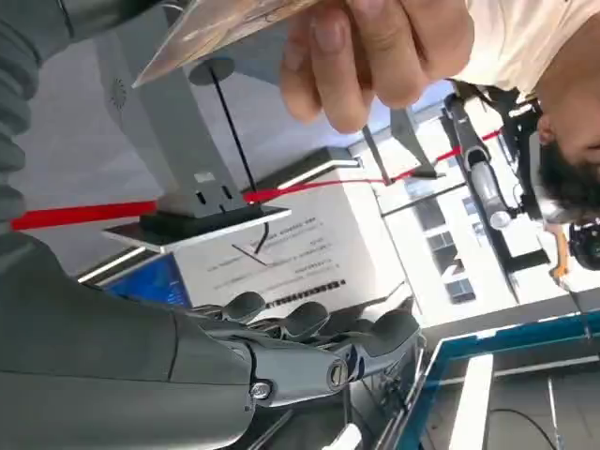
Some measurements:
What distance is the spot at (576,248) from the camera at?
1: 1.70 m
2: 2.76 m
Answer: 1
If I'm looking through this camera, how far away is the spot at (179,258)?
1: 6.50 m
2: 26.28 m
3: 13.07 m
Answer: 1
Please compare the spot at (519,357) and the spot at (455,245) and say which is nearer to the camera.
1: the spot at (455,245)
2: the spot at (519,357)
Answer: 2
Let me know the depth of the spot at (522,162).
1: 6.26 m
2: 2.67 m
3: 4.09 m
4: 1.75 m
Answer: 4
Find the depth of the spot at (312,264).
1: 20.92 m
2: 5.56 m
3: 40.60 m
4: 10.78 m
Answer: 2
